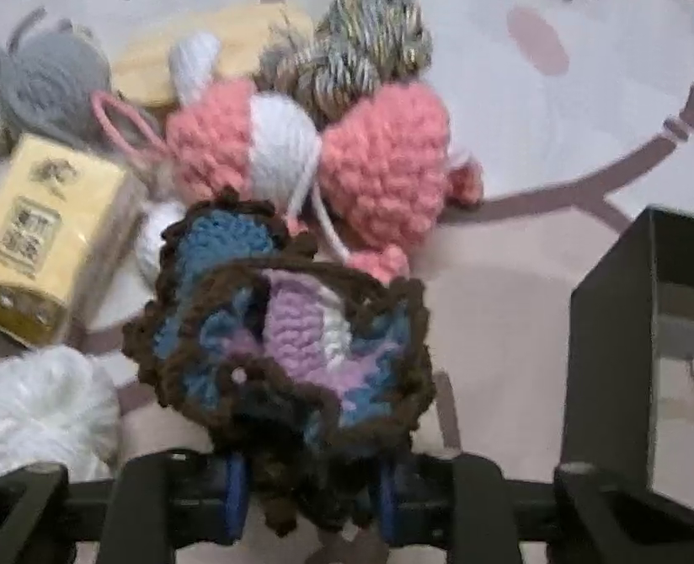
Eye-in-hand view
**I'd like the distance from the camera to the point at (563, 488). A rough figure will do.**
3 inches, roughly.

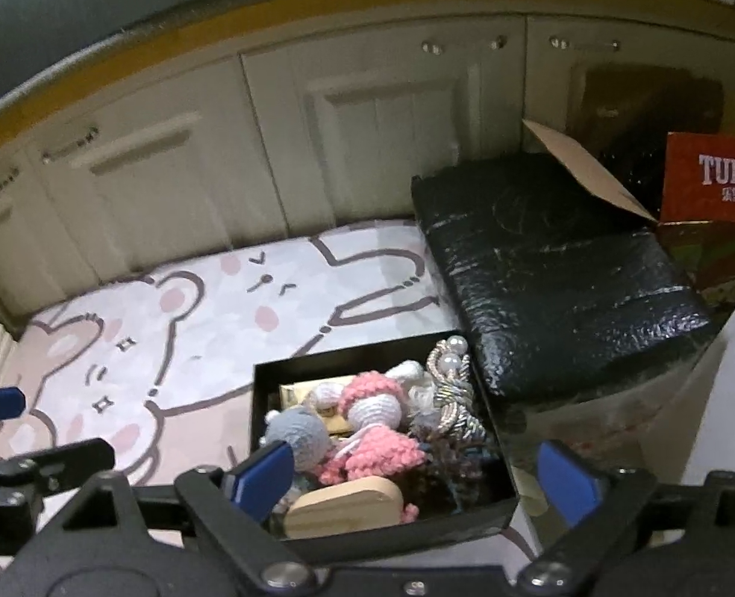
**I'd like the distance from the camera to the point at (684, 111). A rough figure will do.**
21 inches, roughly.

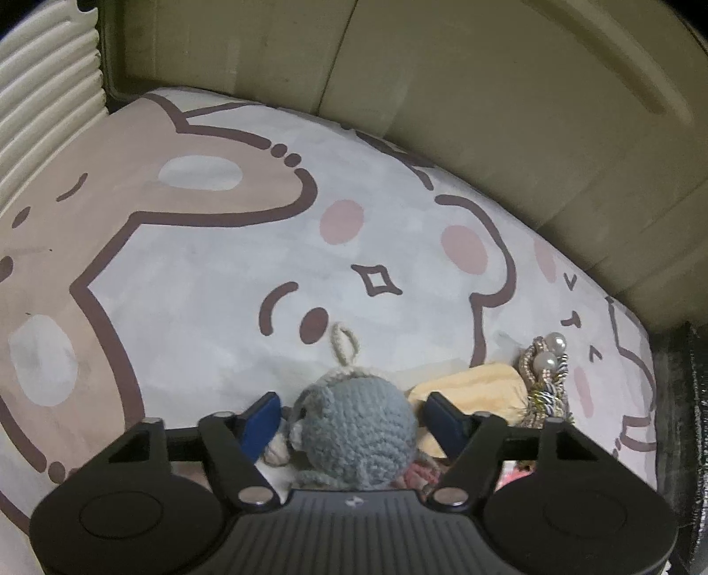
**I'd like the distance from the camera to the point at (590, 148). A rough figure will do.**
8 inches, roughly.

